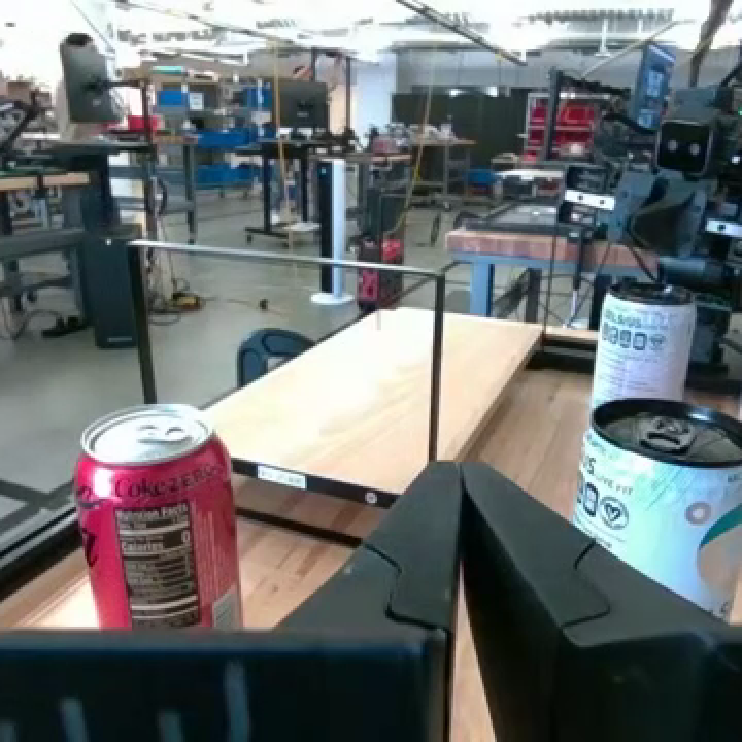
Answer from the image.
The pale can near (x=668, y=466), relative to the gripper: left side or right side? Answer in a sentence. Relative to the gripper, the pale can near (x=668, y=466) is on the right.
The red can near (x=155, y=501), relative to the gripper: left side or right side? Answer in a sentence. Relative to the gripper, the red can near (x=155, y=501) is on the left.
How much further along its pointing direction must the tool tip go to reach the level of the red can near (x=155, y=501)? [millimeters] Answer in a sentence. Looking down the gripper's axis, the fingertips are behind the red can near (x=155, y=501) by 134 millimetres.
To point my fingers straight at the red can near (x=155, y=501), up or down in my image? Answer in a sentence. To line up on the red can near (x=155, y=501), the camera view shows the gripper should go down.
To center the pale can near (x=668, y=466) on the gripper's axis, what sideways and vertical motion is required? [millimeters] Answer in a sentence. To line the gripper up with the pale can near (x=668, y=466) in its own frame, it should move 72 millimetres right and 41 millimetres down.
